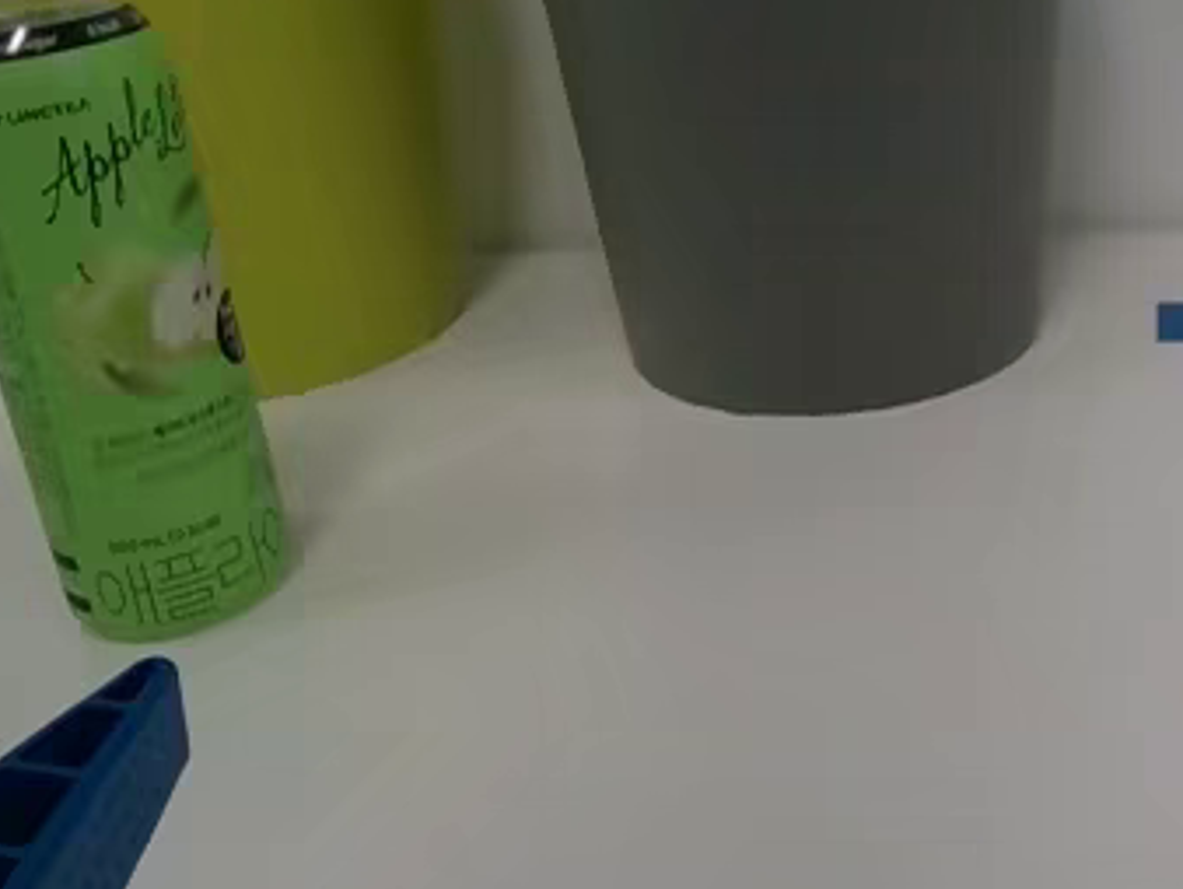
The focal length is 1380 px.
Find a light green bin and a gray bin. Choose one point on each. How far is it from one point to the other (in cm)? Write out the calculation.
Light green bin: at (271, 61), depth ≈ 49.5 cm
Gray bin: at (810, 40), depth ≈ 41.2 cm
Gap in the image plane ≈ 18.7 cm
Depth gap = 49.5 - 41.2 = 8.3 cm
Distance = sqrt(gap in the image plane^2 + depth gap^2) = sqrt(18.7^2 + 8.3^2) = 20.5 cm
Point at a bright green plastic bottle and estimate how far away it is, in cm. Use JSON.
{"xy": [99, 271], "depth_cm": 34.3}
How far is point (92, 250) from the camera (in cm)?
34.0
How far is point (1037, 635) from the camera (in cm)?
33.4
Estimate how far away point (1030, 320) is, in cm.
49.2
